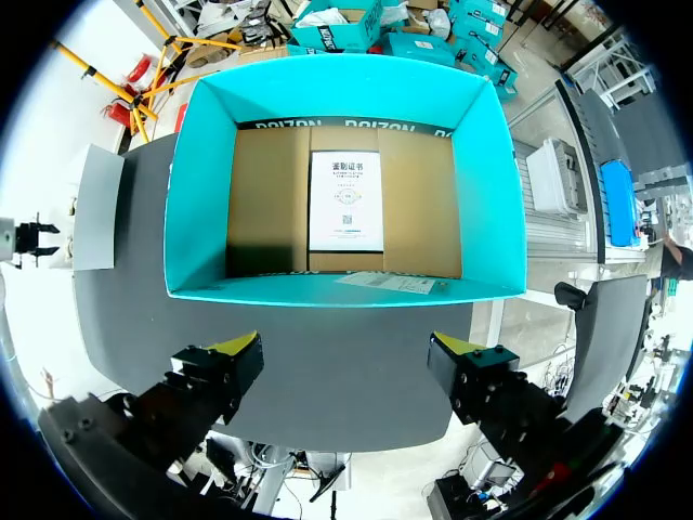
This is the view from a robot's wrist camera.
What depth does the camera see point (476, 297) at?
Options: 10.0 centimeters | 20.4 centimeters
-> 20.4 centimeters
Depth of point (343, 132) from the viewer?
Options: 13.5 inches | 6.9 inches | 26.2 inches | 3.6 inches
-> 13.5 inches
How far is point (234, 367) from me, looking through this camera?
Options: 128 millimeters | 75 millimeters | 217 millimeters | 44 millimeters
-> 75 millimeters
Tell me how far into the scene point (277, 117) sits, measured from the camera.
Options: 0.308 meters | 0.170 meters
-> 0.308 meters
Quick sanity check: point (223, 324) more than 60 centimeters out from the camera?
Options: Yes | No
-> No
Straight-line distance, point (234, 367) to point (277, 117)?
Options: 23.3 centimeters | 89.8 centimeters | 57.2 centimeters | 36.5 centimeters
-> 36.5 centimeters
